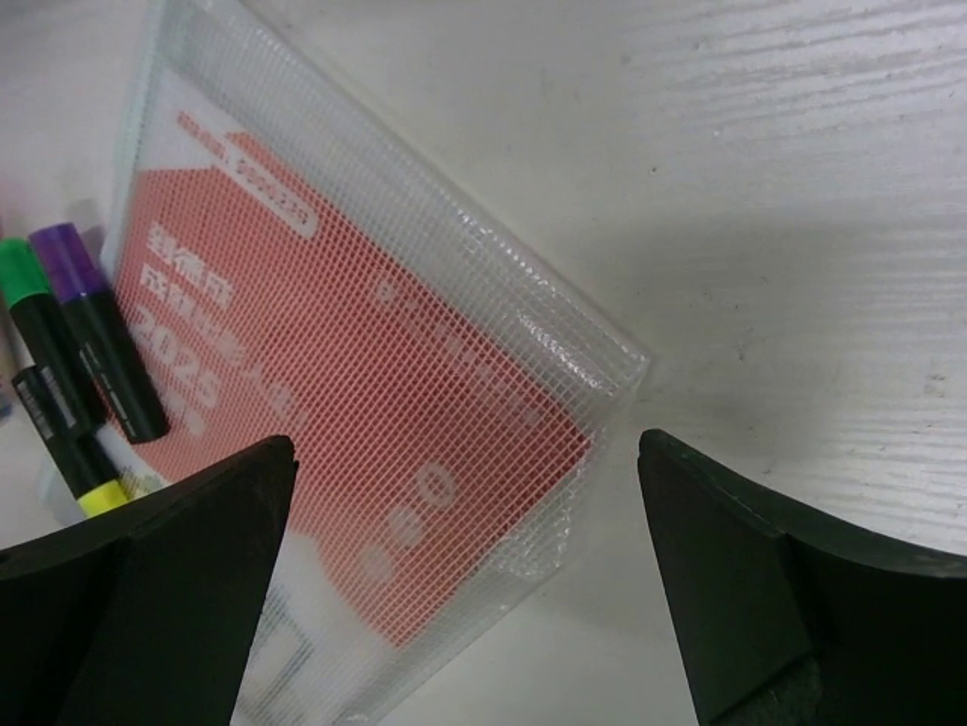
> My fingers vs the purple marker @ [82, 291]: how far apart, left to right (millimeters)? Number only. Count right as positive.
-175
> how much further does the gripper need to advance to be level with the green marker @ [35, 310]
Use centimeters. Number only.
13.1
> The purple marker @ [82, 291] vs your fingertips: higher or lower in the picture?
higher
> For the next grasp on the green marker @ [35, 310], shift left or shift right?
left
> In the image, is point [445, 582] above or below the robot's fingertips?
below
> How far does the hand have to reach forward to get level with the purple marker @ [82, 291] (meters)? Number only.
0.115
